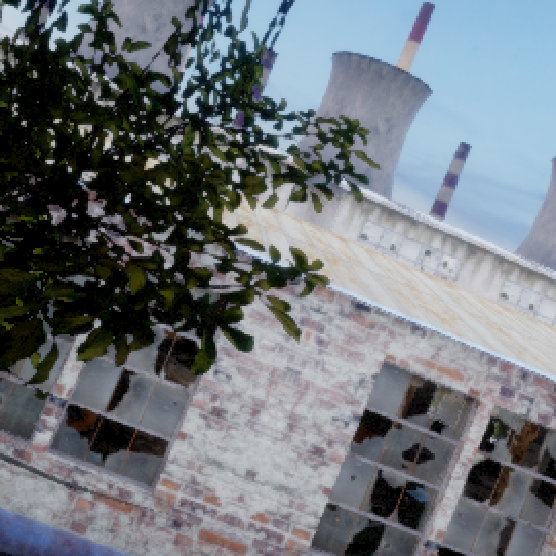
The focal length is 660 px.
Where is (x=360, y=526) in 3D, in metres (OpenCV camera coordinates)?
(1.40, 4.11, 12.45)

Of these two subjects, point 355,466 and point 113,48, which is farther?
point 355,466

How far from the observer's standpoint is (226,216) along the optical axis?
1219 centimetres

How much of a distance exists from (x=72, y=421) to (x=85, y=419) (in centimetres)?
21

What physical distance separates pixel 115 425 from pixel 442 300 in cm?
750

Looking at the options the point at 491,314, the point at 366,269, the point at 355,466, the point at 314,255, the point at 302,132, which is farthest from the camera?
the point at 355,466

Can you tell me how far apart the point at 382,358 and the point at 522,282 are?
1040 inches

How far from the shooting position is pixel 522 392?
1119 centimetres

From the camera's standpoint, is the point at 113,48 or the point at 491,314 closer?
the point at 113,48

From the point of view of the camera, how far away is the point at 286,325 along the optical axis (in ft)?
8.46

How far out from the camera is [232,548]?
11.0m

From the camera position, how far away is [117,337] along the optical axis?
306 cm

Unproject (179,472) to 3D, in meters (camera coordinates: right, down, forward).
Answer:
(-1.50, 2.81, 10.68)

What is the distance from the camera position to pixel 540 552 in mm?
11799

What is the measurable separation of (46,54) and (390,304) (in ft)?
29.0

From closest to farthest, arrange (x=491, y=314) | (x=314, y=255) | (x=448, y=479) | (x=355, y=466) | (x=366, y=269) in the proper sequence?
(x=448, y=479) → (x=314, y=255) → (x=366, y=269) → (x=491, y=314) → (x=355, y=466)

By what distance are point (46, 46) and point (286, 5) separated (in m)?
1.78

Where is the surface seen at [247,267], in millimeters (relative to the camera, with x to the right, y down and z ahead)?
(-483, -245, 10288)

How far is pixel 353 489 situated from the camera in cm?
1775

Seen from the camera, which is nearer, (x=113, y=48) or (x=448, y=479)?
(x=113, y=48)

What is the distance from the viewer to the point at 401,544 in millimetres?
13627

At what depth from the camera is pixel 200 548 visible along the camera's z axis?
10.9m

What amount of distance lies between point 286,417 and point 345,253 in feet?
14.8
